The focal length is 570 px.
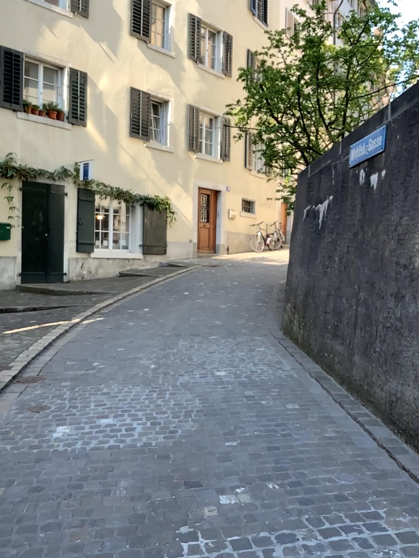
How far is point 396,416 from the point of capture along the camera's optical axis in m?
3.72

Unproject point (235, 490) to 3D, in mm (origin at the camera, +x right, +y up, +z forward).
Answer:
(134, -1093, 2961)

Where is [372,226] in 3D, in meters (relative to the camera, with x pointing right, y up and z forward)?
(1.31, 0.42, 4.50)

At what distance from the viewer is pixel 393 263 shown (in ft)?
13.2

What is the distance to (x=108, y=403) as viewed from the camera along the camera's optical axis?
14.6 feet

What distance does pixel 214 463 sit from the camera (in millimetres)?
3301

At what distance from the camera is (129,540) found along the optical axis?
2.50 m

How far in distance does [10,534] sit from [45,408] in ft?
5.88

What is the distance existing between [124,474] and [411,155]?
110 inches

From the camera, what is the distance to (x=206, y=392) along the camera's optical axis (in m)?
4.73

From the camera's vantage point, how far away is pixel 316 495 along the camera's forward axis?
289 cm

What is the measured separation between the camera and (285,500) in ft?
9.32

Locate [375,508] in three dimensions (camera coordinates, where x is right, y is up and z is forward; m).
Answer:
(0.80, -1.11, 2.75)

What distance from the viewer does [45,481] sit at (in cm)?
309

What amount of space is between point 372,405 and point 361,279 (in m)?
1.05
